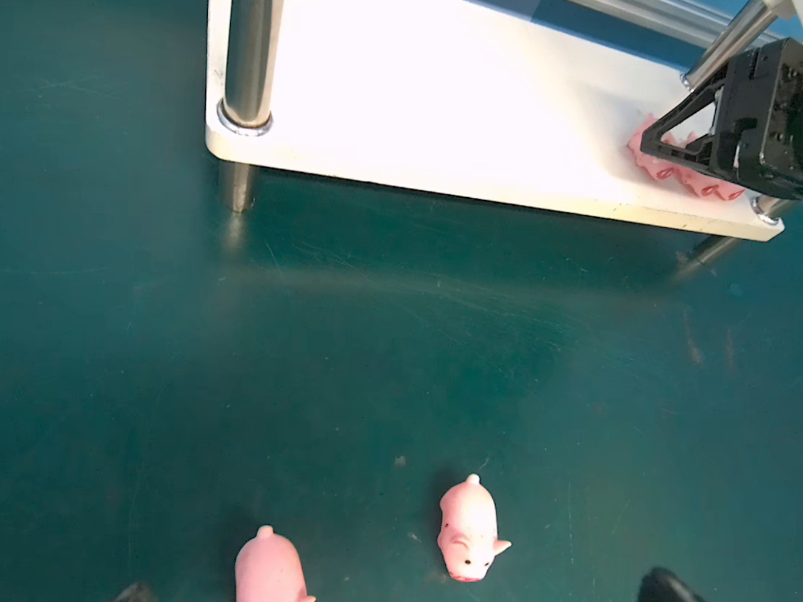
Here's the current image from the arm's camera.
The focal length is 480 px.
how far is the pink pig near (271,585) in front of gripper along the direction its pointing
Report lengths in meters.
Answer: Approximately 0.078 m.
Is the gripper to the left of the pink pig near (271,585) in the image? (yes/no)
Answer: No.
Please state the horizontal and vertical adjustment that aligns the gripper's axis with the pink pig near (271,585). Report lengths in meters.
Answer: 0.051 m to the left; 0.104 m down.
